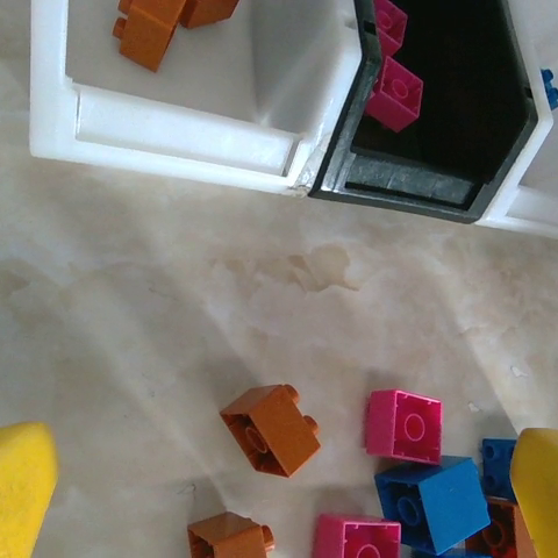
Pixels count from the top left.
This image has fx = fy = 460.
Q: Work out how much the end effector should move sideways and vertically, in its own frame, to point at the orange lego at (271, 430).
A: 0.005 meters to the left / 0.059 meters down.
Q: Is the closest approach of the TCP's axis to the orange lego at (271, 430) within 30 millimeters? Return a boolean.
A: False
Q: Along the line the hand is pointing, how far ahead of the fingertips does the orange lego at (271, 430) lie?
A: 0.066 meters.
